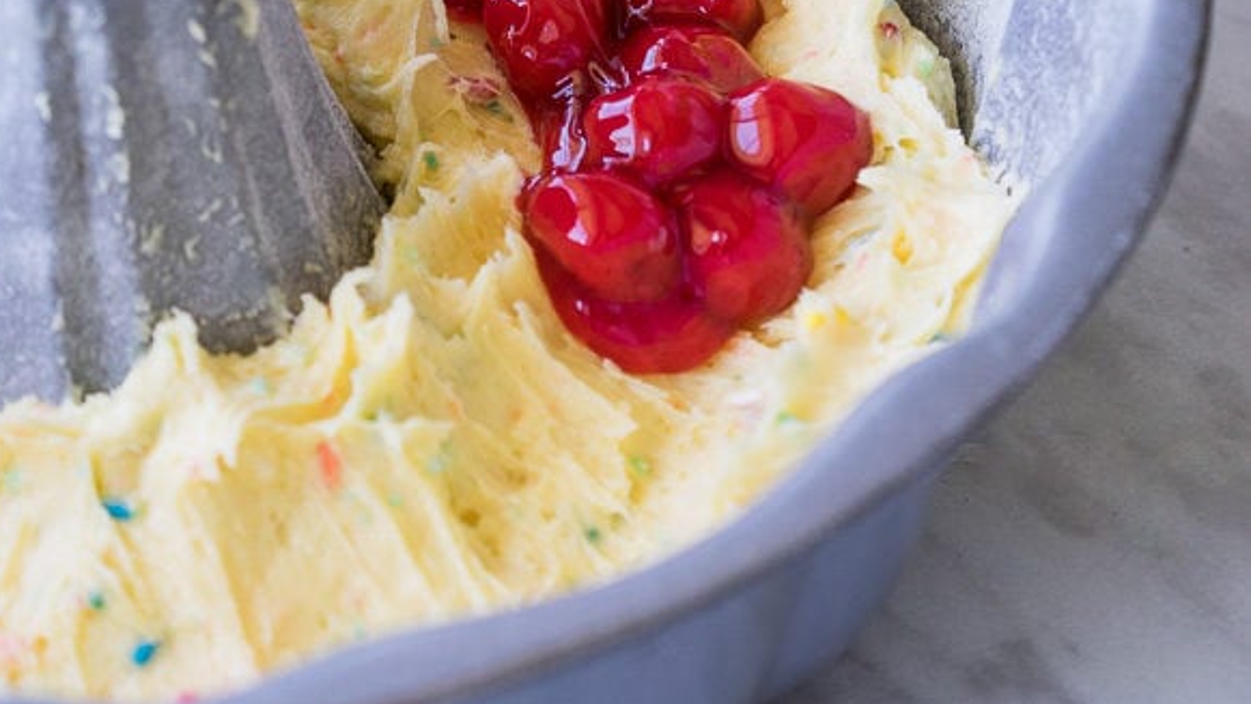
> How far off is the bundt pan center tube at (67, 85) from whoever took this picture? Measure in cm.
Its depth is about 36.2 centimetres.
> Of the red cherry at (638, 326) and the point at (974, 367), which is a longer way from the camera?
The red cherry at (638, 326) is deeper.
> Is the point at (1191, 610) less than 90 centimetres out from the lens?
yes
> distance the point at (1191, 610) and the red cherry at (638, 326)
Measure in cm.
Roughly 7.4 centimetres.
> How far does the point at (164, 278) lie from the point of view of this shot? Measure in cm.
37.2 centimetres, roughly.
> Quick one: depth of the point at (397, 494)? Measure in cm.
35.1 centimetres.
